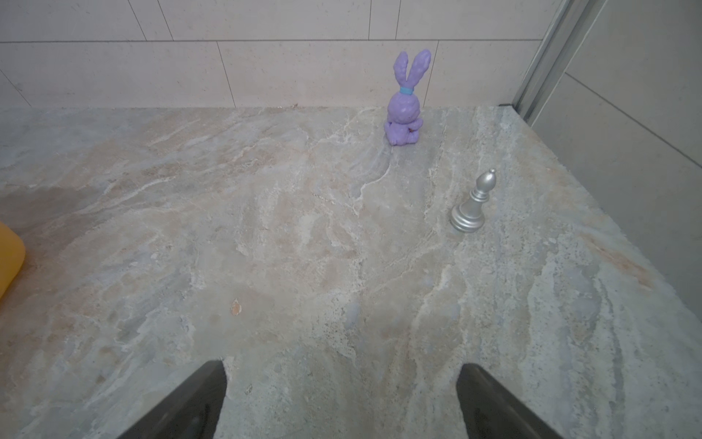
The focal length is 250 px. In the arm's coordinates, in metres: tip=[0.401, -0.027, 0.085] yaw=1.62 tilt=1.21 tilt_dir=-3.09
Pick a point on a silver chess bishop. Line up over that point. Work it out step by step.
Silver chess bishop: pixel (470, 207)
Spot straight below the gripper: (342, 409)
Offset right in the image ≈ 0.111 m
Offset up in the image ≈ 0.133 m
Image right, in the arm's axes = (cos(yaw), sin(yaw)) = (cos(1.62), sin(1.62)) = (-0.049, 0.999)
Image up, in the arm's axes = (-sin(yaw), cos(yaw)) = (-0.999, -0.049)
Move = offset right × image right + offset up × image up = 0.111 × (-0.049, 0.999) + 0.133 × (-0.999, -0.049) = (-0.138, 0.104) m
New position = tip + move = (0.401, -0.027) + (-0.138, 0.104) = (0.263, 0.077) m
Length of the move = √((-0.138)² + 0.104²) = 0.173 m
Lined up before the move (within 0.02 m)? 0.173 ≥ 0.02, so no
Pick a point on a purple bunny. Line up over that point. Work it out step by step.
Purple bunny: pixel (404, 109)
Spot straight below the gripper: (342, 409)
Offset right in the image ≈ 0.070 m
Offset up in the image ≈ 0.253 m
Image right, in the arm's axes = (cos(yaw), sin(yaw)) = (cos(1.62), sin(1.62)) = (-0.049, 0.999)
Image up, in the arm's axes = (-sin(yaw), cos(yaw)) = (-0.999, -0.049)
Move = offset right × image right + offset up × image up = 0.070 × (-0.049, 0.999) + 0.253 × (-0.999, -0.049) = (-0.256, 0.058) m
New position = tip + move = (0.401, -0.027) + (-0.256, 0.058) = (0.145, 0.031) m
Length of the move = √((-0.256)² + 0.058²) = 0.262 m
Lined up before the move (within 0.02 m)? 0.262 ≥ 0.02, so no
